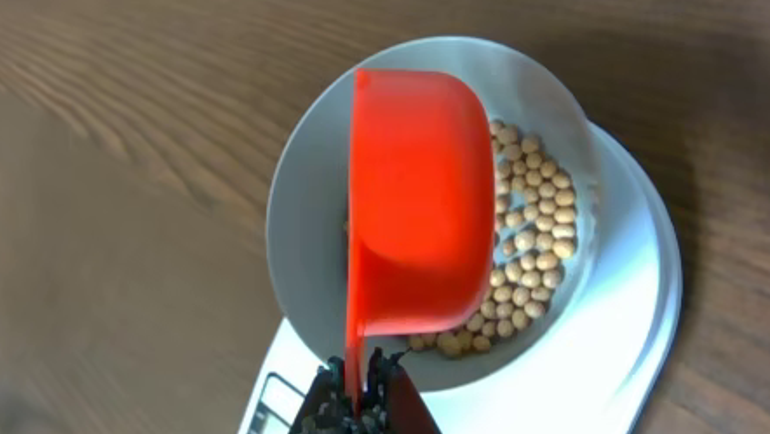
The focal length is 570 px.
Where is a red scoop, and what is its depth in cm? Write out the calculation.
Pixel: (422, 152)
Edges: (349, 235), (492, 238)
Size in the image = √((492 − 349)² + (238 − 235)²) = 143 px
Actual size ≈ 2.7 cm
Distance = focal length × actual size / size in the image = 570 × 2.7 / 143 = 10.8 cm
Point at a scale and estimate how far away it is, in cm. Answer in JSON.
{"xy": [537, 422], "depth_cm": 19.8}
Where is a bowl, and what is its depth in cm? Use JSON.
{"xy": [521, 93], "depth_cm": 19.1}
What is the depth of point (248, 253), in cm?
33.2
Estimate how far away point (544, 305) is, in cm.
19.7
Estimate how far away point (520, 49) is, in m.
0.27
